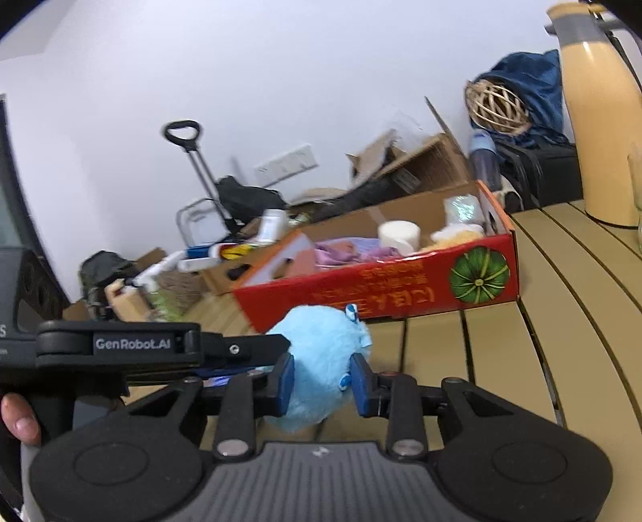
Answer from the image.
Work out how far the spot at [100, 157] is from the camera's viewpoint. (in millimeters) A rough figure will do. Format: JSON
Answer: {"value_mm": 1228}
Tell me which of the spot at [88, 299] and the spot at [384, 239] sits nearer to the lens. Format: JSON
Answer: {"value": "spot at [384, 239]"}
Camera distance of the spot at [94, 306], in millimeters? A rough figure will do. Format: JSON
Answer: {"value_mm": 1152}
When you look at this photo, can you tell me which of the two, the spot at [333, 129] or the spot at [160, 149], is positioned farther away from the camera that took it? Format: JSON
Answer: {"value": "spot at [160, 149]"}
